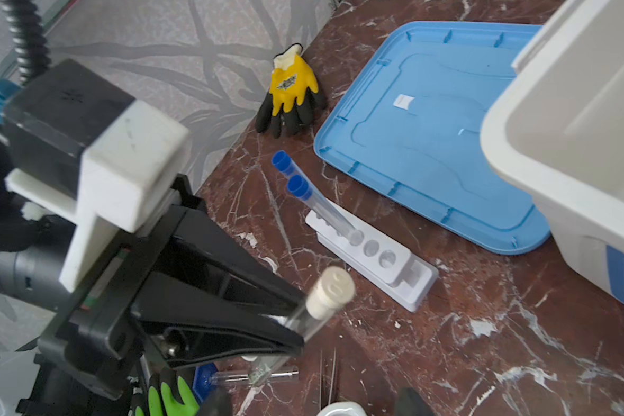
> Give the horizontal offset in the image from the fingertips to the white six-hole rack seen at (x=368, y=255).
2.6 inches to the right or so.
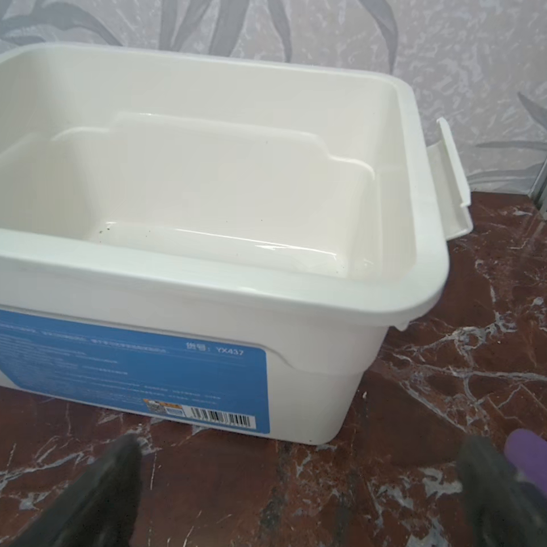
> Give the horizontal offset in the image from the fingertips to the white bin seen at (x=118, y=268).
2.6 inches to the left or so.
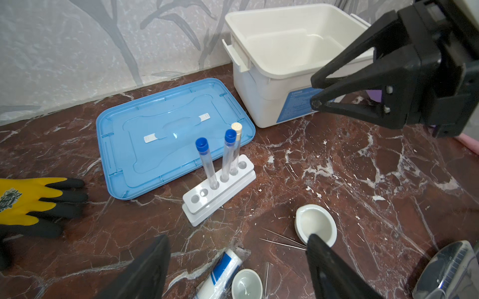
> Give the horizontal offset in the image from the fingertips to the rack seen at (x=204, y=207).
2.2 inches to the left or so.
